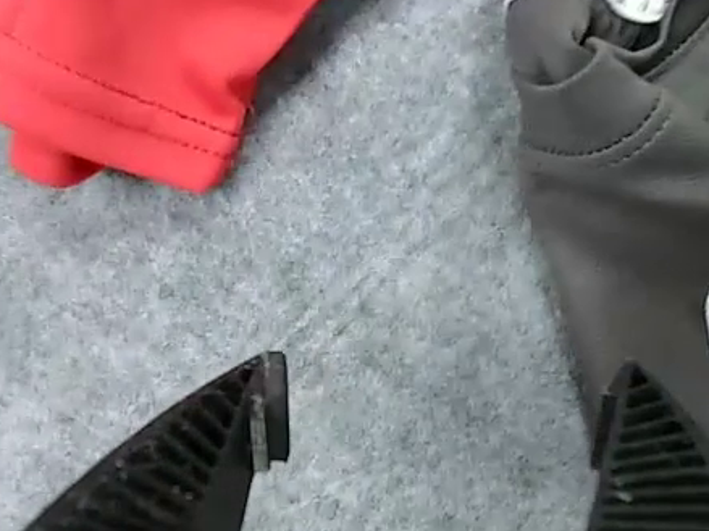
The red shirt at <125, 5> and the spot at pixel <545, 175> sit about 0.11 m from each other.
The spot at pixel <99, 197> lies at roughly 0.19 m from the camera.
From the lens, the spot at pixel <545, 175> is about 0.19 m away.
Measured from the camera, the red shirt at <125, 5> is 0.16 m away.
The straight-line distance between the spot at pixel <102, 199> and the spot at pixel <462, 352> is 0.11 m.
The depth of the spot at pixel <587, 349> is 0.20 m.
